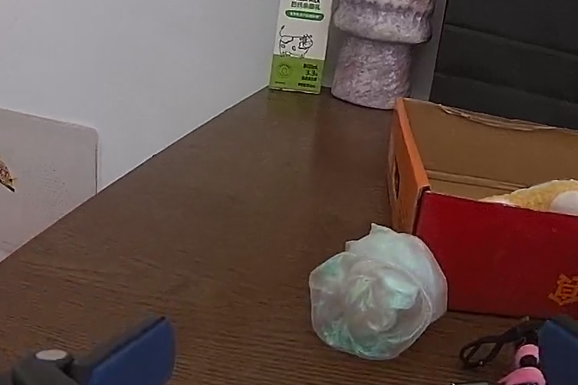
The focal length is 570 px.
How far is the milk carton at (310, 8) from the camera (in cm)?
78.2
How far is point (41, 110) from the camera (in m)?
0.980
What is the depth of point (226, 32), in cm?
87.6
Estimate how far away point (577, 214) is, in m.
0.317
